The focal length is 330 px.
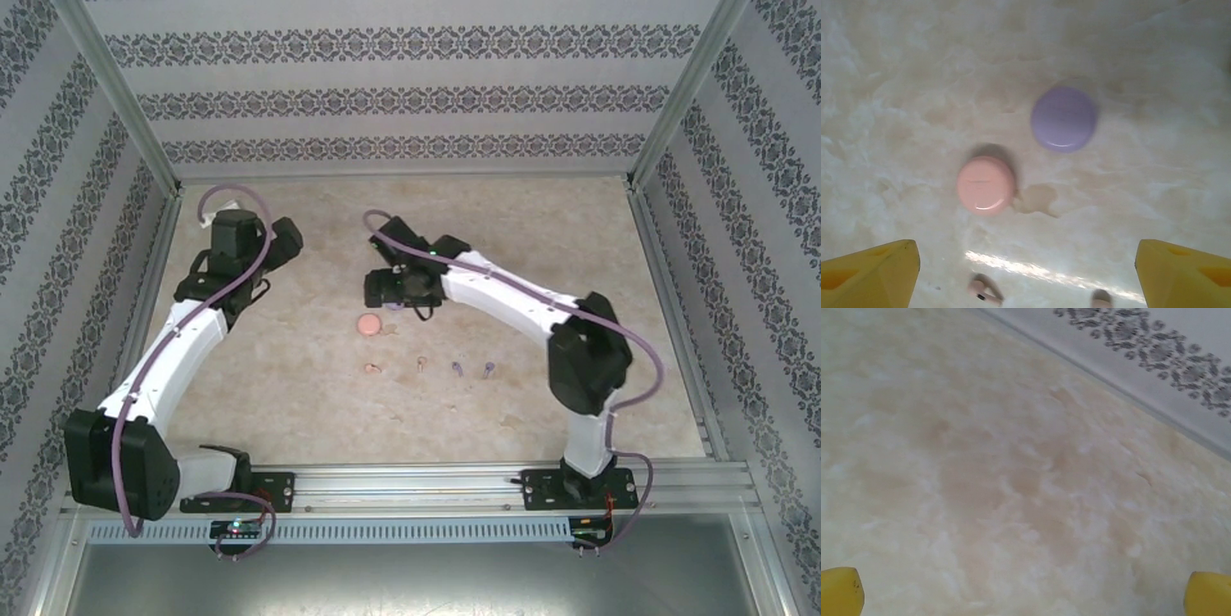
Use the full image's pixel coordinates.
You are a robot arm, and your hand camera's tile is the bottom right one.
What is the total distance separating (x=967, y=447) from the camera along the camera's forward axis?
35.2cm

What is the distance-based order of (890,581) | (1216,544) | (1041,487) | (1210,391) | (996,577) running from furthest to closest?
(1210,391)
(1216,544)
(1041,487)
(996,577)
(890,581)

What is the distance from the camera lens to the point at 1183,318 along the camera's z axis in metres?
0.41

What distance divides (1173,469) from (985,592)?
32.4 cm

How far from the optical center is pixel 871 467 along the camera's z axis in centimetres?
30.3

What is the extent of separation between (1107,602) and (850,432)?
0.31 meters

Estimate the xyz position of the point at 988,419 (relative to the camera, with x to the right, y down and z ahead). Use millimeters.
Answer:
(-44, -49, 378)

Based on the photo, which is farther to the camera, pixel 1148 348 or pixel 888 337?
pixel 1148 348

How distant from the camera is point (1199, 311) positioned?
397 millimetres

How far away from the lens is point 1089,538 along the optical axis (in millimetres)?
365

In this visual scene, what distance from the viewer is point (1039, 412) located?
1.355ft

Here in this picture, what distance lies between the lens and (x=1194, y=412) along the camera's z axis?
1.701 ft

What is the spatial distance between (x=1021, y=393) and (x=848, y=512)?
0.24 metres

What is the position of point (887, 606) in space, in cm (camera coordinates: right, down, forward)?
(-11.4, 11.9, 26.1)

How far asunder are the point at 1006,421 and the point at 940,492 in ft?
0.40

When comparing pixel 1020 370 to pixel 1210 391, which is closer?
pixel 1020 370

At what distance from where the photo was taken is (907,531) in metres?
0.29
